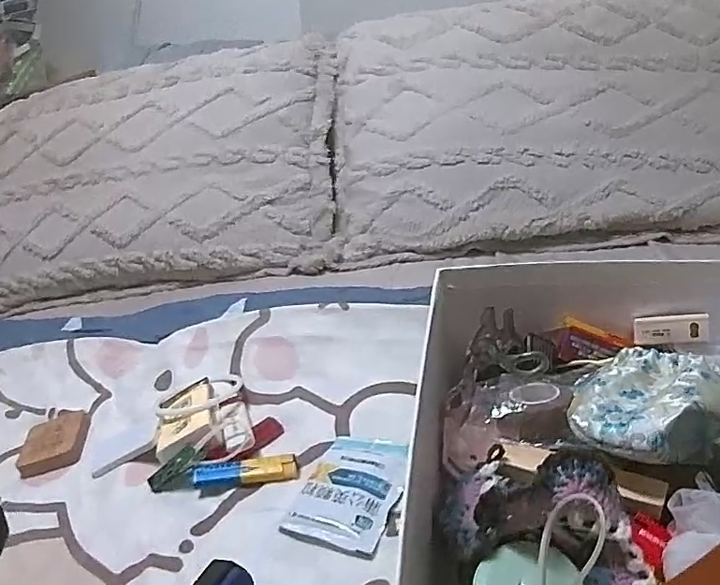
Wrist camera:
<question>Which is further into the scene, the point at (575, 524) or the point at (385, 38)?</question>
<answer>The point at (385, 38)</answer>
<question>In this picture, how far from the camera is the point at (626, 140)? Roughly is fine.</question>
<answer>675 mm</answer>
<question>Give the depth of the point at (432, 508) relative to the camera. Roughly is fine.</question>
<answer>266 mm</answer>
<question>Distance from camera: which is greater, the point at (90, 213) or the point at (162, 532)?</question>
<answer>The point at (90, 213)</answer>
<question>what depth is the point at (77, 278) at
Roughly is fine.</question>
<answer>802 mm</answer>
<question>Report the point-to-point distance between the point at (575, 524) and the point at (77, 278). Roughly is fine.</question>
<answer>792 mm</answer>
